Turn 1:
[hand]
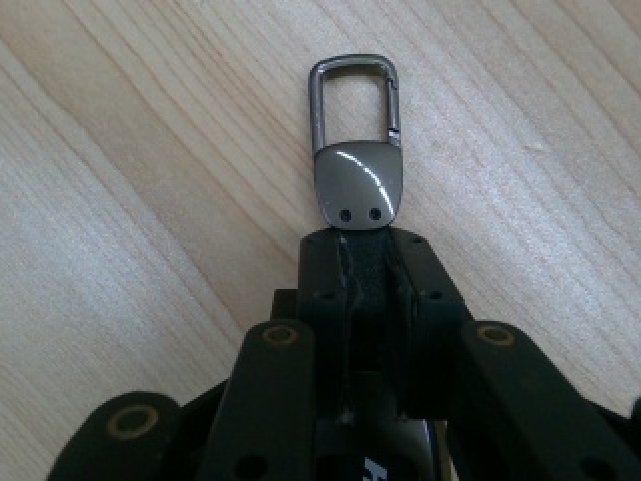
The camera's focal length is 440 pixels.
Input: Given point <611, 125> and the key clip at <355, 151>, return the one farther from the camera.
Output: point <611, 125>
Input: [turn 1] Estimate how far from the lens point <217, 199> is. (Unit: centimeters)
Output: 11.2
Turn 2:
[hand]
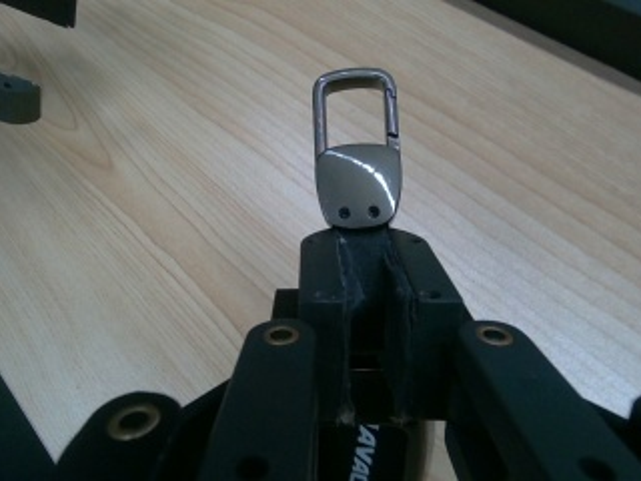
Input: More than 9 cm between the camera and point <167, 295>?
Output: yes
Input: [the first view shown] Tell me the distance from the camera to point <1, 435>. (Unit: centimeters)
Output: 11.7
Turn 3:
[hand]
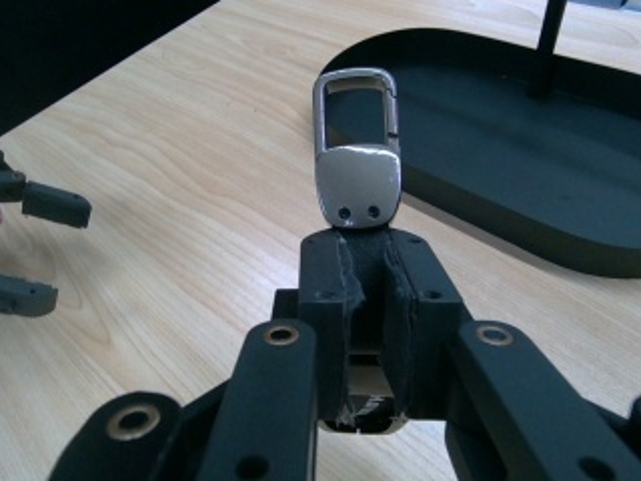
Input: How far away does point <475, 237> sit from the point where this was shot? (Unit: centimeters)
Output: 27.5
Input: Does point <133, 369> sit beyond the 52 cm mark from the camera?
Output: no
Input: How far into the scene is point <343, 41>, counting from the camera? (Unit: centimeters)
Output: 44.2
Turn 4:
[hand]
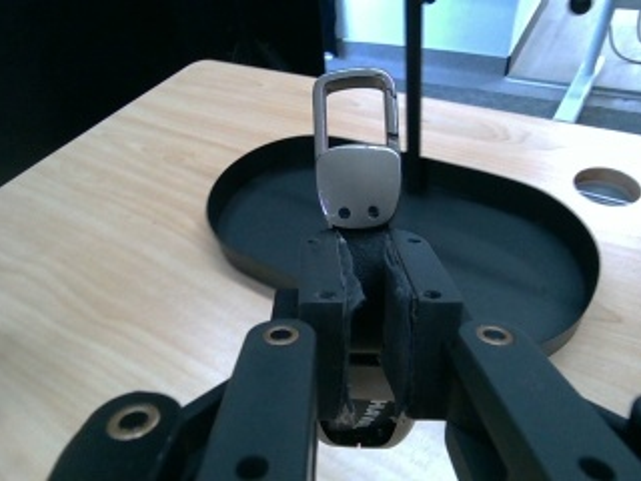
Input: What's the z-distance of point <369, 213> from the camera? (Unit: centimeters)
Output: 12.0
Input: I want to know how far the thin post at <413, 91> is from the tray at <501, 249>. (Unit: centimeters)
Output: 13.2
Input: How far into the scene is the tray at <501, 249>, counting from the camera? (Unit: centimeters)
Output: 32.1
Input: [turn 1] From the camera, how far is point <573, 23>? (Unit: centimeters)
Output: 10.6
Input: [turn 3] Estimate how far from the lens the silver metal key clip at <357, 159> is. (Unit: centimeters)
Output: 11.5
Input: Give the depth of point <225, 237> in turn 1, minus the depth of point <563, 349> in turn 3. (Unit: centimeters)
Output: -11.3
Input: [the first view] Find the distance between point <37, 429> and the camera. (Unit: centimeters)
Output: 11.6
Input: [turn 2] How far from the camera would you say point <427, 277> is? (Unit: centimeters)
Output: 8.2
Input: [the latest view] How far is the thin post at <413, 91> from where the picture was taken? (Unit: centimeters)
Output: 30.0
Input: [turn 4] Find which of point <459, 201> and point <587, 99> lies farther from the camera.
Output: point <587, 99>
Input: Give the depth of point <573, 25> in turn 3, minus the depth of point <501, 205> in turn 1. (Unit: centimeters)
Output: 29.0
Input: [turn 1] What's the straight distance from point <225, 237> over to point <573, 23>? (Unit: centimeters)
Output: 10.2
